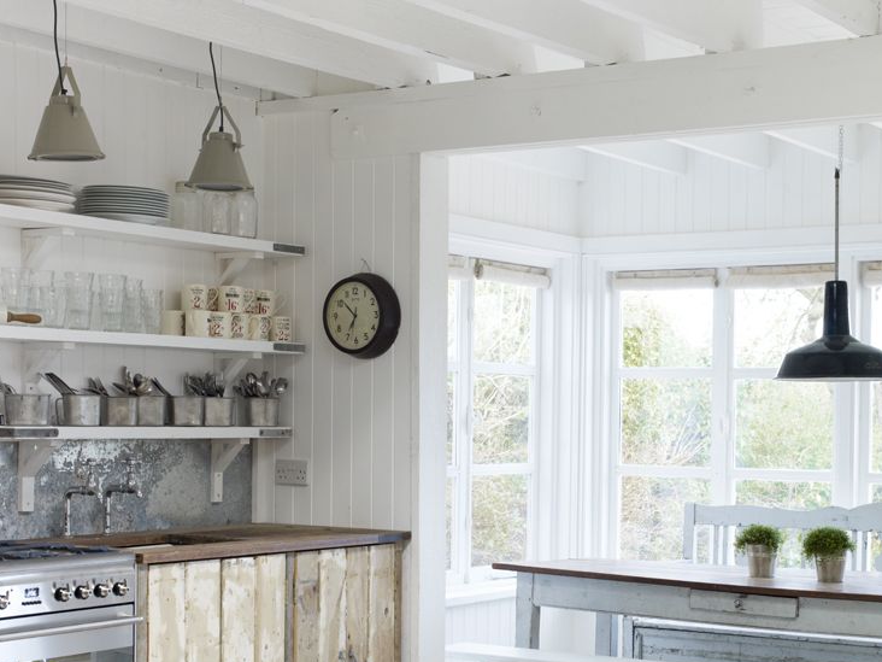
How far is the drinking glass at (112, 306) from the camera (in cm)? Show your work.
Edges: (111, 273), (107, 331)
True span ~ 19.5 cm
Span in the image = sqrt((111 - 107)**2 + (331 - 273)**2) = 58 px
Focal length ~ 1470 px
Distance = focal length * true span / span in the image = 1470 * 19.5 / 58 = 494.2 cm
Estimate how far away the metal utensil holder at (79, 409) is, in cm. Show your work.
Edges: (57, 409), (102, 409)
True span ~ 14.8 cm
Span in the image = 102 - 57 = 45 px
Distance = focal length * true span / span in the image = 1470 * 14.8 / 45 = 483.5 cm
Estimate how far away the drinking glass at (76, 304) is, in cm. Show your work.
Edges: (79, 272), (76, 329)
True span ~ 18.7 cm
Span in the image = sqrt((79 - 76)**2 + (329 - 272)**2) = 57 px
Distance = focal length * true span / span in the image = 1470 * 18.7 / 57 = 482.3 cm
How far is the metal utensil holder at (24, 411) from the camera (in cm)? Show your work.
Edges: (4, 409), (50, 409)
True span ~ 14.9 cm
Span in the image = 50 - 4 = 46 px
Distance = focal length * true span / span in the image = 1470 * 14.9 / 46 = 476.2 cm
